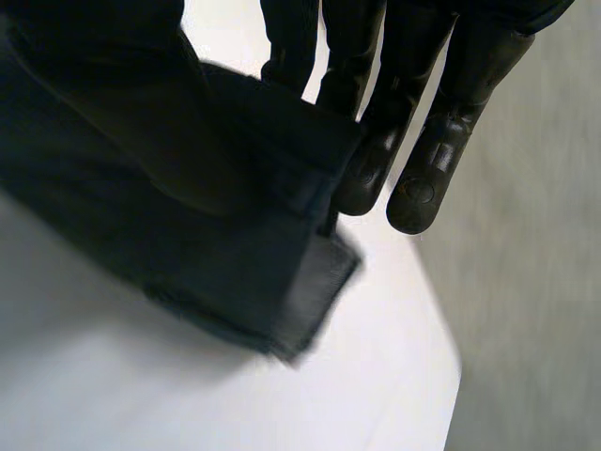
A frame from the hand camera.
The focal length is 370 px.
In this image, the depth of the spot at pixel (582, 139) is roughly 20 inches.
Seen from the camera, of the spot at pixel (586, 87) and the spot at pixel (481, 214) the further one is the spot at pixel (481, 214).
Of the two, the spot at pixel (389, 348) and the spot at pixel (263, 365), the one nearest the camera is the spot at pixel (263, 365).
The picture puts the spot at pixel (444, 254) at a depth of 25 inches.
